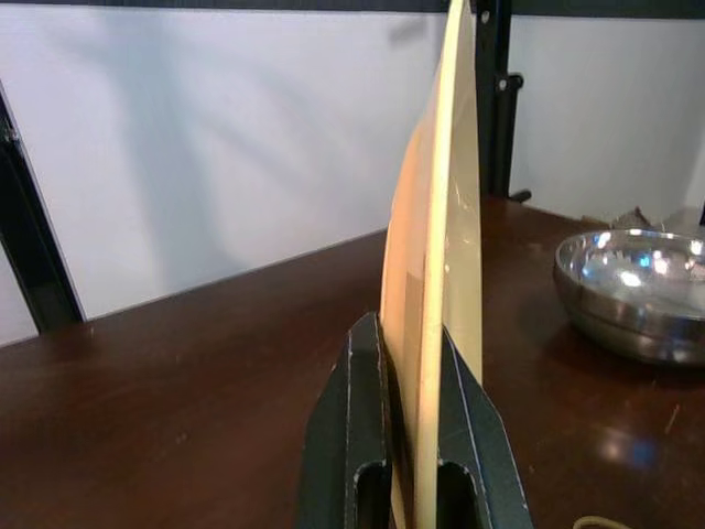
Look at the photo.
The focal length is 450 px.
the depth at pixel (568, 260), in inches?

15.7

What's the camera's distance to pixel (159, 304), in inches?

19.8

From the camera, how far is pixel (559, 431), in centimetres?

29.6

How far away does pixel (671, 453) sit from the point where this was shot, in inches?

10.8

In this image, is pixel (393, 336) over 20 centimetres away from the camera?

No

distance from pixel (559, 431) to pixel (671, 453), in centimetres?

6.4

